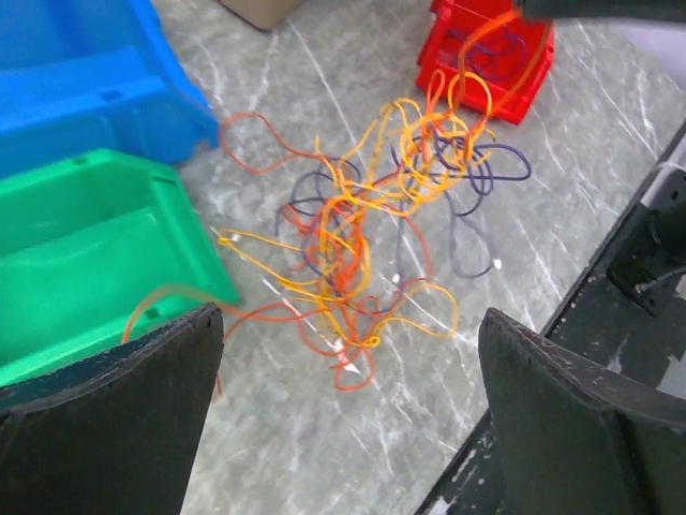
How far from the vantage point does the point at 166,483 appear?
110 mm

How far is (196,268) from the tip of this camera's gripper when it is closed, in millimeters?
212

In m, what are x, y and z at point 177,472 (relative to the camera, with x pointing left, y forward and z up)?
(0.041, 0.117, -0.054)

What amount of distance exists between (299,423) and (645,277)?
1.240 feet

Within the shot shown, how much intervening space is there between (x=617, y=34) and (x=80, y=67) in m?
0.65

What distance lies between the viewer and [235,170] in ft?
1.36

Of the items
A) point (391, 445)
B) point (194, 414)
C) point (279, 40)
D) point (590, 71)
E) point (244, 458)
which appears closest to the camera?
point (194, 414)

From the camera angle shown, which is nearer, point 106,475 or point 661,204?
point 106,475

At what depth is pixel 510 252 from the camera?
0.45 m

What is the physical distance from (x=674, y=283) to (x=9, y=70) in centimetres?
66.0

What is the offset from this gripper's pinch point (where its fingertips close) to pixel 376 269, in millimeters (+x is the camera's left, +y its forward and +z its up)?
(-28, 262, 7)

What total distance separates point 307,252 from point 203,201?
9.8 centimetres

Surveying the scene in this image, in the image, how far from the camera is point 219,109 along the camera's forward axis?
0.43m

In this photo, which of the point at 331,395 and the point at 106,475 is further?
the point at 331,395

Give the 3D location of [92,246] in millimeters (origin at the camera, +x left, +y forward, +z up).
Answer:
(191, 364, 9)

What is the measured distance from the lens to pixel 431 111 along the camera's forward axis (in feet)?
1.56

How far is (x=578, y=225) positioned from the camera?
0.48m

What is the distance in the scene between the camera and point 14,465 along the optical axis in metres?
0.06

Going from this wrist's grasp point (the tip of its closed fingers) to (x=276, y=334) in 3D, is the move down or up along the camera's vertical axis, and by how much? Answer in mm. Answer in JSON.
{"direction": "down", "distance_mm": 43}

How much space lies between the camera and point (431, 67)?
0.45 meters

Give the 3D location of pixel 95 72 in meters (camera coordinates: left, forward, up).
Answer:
(0.216, 0.416, 0.162)

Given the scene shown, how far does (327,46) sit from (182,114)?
21.5 centimetres

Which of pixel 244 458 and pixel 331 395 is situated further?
pixel 331 395

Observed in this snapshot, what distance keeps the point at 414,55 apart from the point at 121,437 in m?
0.51

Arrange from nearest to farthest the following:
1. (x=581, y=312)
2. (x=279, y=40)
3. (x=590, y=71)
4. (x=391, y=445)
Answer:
(x=391, y=445)
(x=581, y=312)
(x=279, y=40)
(x=590, y=71)

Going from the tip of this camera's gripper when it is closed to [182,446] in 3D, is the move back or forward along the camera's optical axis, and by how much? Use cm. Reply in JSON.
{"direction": "back", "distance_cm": 3.0}

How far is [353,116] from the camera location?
1.520ft
